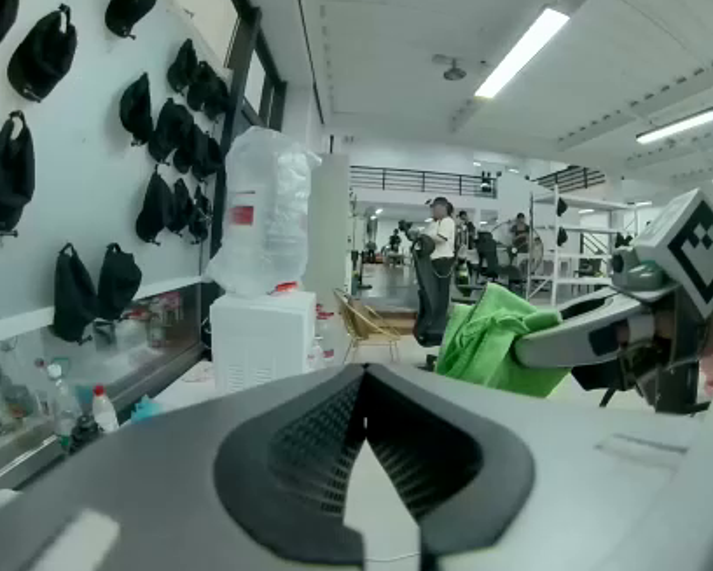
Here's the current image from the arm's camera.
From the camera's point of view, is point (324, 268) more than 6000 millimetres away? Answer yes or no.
no
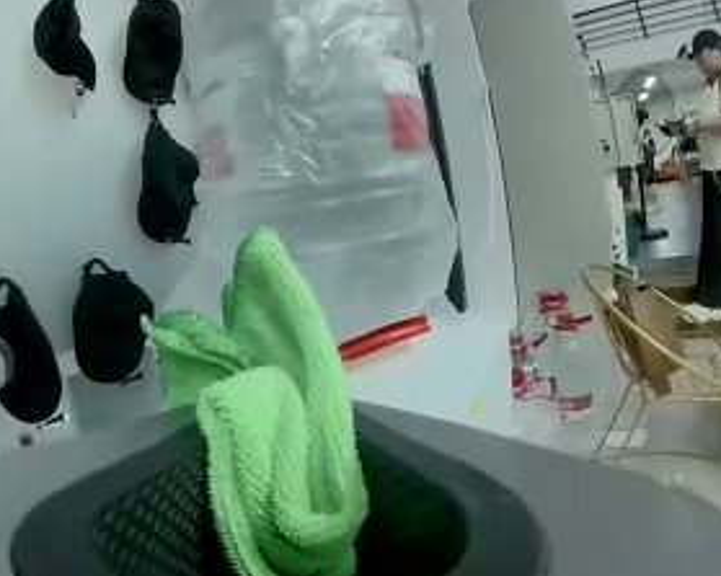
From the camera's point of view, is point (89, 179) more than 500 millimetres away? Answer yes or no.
yes
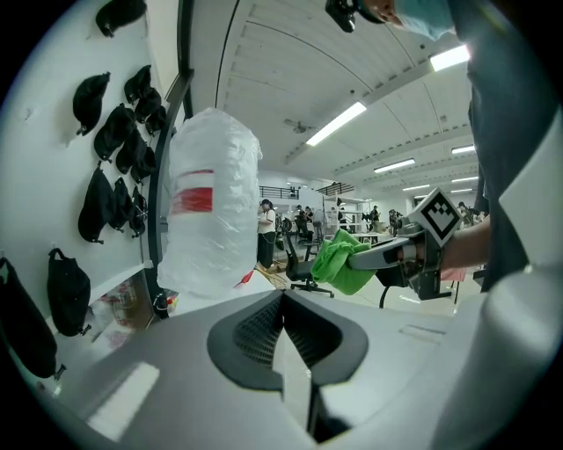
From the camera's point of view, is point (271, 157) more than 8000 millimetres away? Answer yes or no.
no
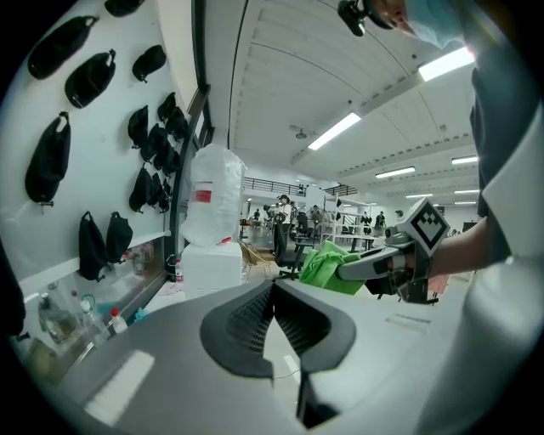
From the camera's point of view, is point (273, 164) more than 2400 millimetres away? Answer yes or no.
yes
